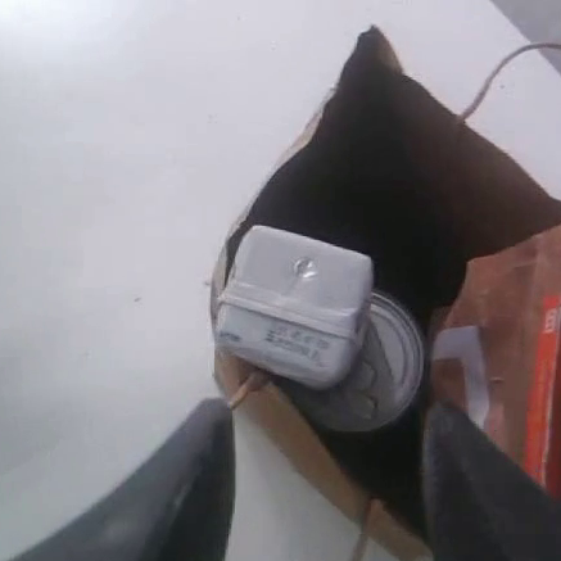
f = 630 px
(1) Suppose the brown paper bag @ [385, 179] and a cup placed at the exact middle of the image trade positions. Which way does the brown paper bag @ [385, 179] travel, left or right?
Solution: Left.
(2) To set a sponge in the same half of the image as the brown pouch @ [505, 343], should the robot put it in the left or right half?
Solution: Right.
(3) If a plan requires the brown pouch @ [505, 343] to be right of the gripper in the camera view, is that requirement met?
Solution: Yes.
